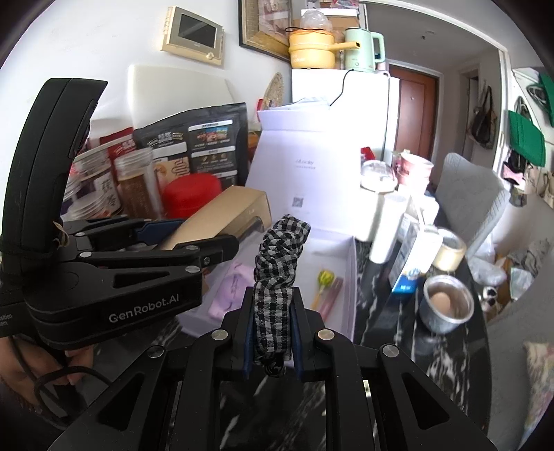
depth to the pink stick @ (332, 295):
306mm
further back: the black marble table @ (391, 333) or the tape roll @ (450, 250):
the tape roll
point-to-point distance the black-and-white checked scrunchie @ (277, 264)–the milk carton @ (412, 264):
271mm
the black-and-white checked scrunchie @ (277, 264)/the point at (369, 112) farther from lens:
the point at (369, 112)
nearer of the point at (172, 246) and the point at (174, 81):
the point at (172, 246)
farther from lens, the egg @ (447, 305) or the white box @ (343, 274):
the white box
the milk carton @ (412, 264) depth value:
278mm
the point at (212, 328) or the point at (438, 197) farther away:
the point at (438, 197)
